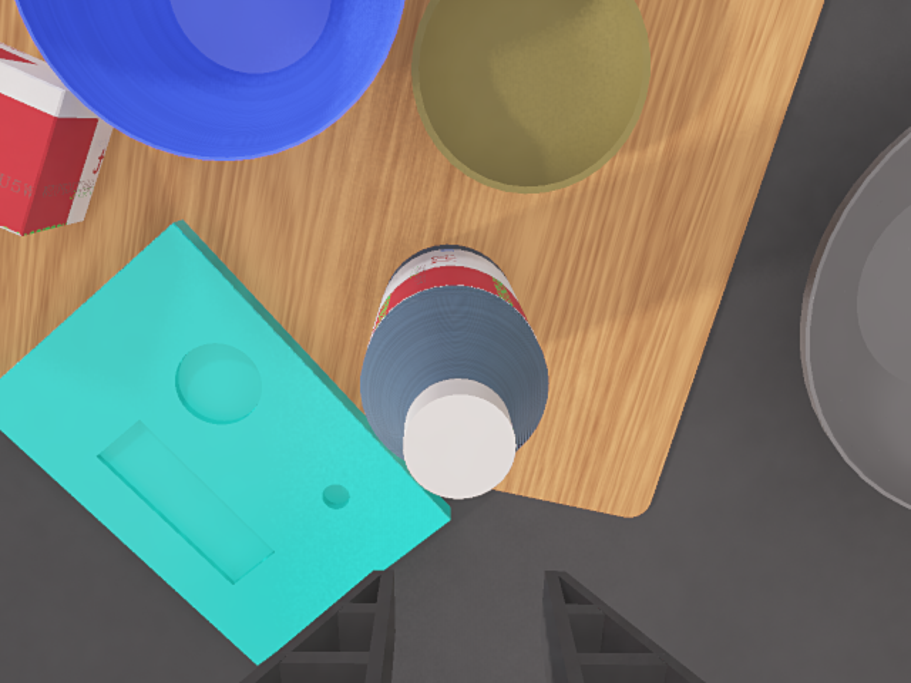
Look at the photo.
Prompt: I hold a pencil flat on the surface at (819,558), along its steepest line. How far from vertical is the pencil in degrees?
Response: 90°

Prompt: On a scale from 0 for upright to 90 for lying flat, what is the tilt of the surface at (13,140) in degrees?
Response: 90°

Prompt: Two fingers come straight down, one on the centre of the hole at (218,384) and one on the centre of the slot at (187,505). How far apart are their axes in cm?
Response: 6.5 cm

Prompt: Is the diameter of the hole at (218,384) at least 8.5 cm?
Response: no

